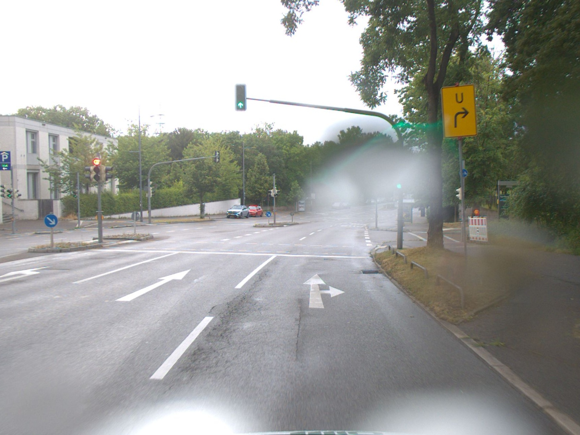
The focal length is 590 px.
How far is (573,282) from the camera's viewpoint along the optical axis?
1142 centimetres

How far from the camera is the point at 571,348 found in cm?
643

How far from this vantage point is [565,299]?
977cm

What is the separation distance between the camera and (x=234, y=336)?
23.8ft

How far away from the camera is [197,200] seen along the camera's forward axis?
260 feet

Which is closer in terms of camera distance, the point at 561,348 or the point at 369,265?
the point at 561,348

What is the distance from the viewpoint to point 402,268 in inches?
561

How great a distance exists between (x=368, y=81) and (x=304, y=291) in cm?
1181

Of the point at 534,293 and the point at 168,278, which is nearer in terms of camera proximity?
the point at 534,293

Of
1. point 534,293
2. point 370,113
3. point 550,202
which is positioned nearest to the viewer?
point 534,293

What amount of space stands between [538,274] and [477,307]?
3971 mm

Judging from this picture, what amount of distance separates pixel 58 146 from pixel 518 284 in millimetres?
57620

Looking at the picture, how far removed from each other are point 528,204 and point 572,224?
1.64 meters

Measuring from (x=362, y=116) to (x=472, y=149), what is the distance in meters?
23.4

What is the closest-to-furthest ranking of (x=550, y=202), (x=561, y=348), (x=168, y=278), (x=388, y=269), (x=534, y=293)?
(x=561, y=348) → (x=534, y=293) → (x=168, y=278) → (x=388, y=269) → (x=550, y=202)

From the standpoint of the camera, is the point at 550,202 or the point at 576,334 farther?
the point at 550,202

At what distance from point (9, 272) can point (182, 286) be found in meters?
5.15

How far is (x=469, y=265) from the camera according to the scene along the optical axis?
13.4 m

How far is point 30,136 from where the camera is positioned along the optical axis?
53.9 meters

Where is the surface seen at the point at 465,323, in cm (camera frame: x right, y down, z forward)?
(246, 140, 810)

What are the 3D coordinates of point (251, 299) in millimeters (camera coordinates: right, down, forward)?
(-680, 1385, 10419)

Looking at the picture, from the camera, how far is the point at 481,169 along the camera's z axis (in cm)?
4459

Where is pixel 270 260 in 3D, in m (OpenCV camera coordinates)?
(-0.59, 1.26, 18.02)
